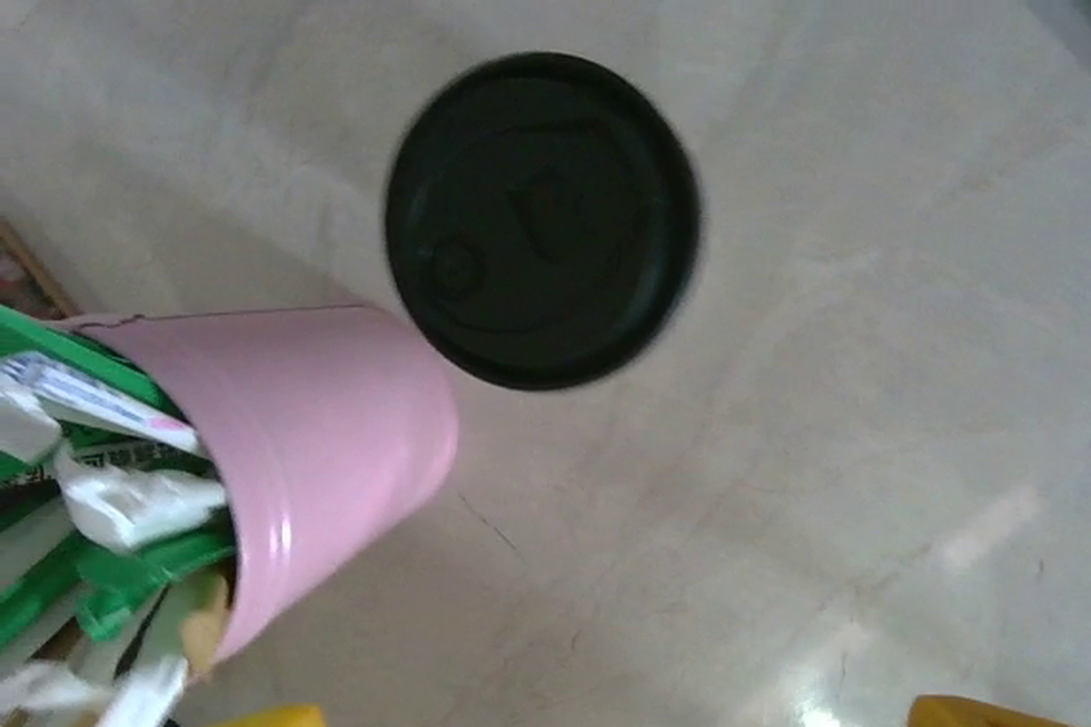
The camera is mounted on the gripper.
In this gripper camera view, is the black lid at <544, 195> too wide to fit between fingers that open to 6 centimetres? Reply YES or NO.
YES
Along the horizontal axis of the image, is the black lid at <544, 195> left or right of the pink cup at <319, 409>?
Right
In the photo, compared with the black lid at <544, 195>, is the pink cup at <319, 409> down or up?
Down
